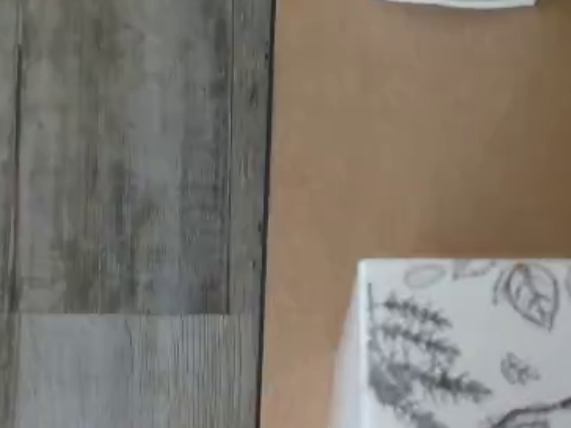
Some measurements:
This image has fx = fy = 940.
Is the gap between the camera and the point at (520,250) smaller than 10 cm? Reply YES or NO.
NO
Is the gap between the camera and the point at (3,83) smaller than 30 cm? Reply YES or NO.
NO
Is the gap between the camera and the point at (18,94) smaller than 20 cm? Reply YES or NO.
NO
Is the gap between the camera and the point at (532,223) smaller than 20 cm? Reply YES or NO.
NO
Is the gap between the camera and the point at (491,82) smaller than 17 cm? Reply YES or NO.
NO
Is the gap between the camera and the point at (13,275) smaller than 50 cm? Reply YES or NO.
YES
